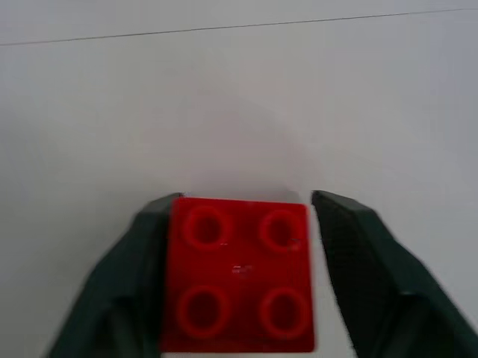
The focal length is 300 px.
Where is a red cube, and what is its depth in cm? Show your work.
Position in the image: (237, 297)
Endpoints: (167, 274), (310, 276)
Size in the image = sqrt((310 - 167)^2 + (276 - 274)^2) = 143 px
Actual size: about 3.5 cm
Distance from the camera = focal length * actual size / size in the image = 300 * 3.5 / 143 = 7.3 cm
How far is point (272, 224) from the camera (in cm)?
7.7
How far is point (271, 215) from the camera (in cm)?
7.6
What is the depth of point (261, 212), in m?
0.077
